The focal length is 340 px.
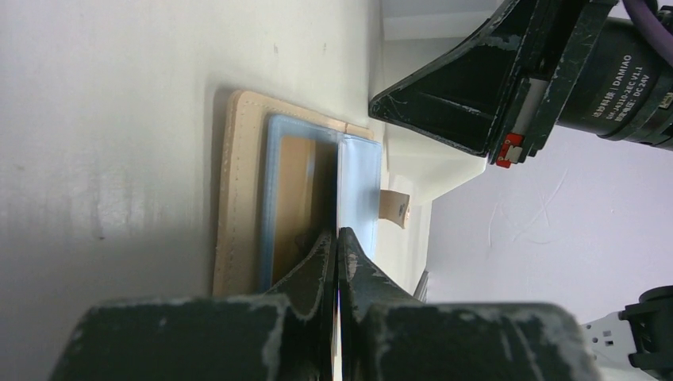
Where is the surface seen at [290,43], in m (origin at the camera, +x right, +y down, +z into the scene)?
(-0.019, -0.056, 0.129)

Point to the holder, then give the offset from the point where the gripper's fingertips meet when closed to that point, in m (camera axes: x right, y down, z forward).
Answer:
(238, 190), offset (-0.029, -0.019, -0.047)

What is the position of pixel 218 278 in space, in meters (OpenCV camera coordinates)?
(-0.036, 0.025, 0.099)

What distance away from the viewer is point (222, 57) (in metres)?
0.095

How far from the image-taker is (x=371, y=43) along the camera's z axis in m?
0.224

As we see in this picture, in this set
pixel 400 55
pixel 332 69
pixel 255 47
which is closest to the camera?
pixel 255 47

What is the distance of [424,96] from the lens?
0.203 m

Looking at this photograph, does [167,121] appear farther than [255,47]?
No

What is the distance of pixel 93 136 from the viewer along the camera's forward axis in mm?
64

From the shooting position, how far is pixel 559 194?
0.718m

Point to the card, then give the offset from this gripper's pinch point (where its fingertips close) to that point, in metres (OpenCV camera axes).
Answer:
(359, 190), offset (0.011, -0.019, 0.040)

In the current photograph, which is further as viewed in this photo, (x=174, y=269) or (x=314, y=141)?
(x=314, y=141)

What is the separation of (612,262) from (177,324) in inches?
34.61

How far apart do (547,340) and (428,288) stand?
87.6 centimetres

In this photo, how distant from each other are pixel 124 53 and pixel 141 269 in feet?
0.151

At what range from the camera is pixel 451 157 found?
10.78 inches

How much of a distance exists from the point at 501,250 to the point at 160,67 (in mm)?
821

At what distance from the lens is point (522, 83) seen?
6.55 inches

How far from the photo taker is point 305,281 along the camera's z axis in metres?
0.087
